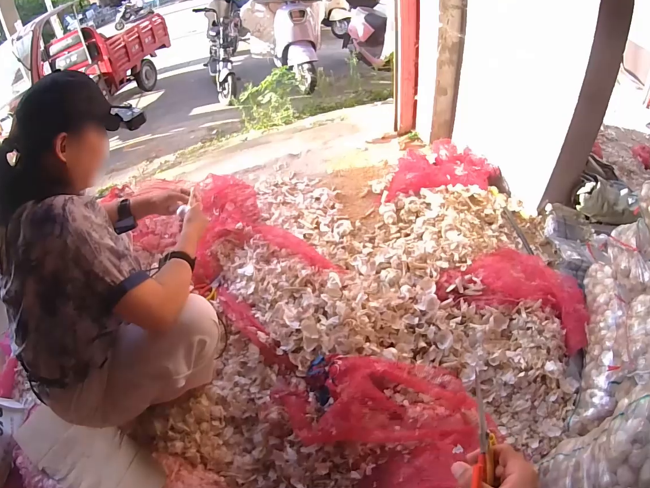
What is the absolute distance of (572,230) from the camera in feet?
3.835

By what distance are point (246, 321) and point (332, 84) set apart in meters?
2.593

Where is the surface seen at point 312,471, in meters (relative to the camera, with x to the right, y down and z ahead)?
(-0.027, 0.493, 0.656)

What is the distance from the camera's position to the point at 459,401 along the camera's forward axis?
752 millimetres

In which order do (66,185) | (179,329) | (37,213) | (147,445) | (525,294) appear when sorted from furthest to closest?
1. (525,294)
2. (147,445)
3. (179,329)
4. (66,185)
5. (37,213)

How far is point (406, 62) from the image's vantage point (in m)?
1.398

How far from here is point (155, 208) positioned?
2.764 feet

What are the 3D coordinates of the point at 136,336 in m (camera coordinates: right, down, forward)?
(-0.399, 0.184, 0.654)

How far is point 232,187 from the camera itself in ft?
4.661

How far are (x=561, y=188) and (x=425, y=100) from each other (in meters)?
0.705

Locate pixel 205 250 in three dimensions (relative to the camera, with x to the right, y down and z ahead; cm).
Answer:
(-39.4, 1.3, 112.9)

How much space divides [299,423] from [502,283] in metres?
0.692

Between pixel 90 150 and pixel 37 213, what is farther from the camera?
pixel 90 150

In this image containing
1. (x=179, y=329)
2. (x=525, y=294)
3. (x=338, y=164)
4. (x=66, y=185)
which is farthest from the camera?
(x=338, y=164)

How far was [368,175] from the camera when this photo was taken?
146.9cm

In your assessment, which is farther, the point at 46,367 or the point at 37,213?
the point at 46,367

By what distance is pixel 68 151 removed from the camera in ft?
1.600

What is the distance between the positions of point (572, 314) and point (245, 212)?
3.907 feet

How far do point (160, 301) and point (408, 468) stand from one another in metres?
0.601

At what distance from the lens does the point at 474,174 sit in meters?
1.305

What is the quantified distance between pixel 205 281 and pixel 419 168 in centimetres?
93.1

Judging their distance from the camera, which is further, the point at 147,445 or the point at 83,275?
the point at 147,445

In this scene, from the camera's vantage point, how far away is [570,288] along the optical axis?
3.150 feet
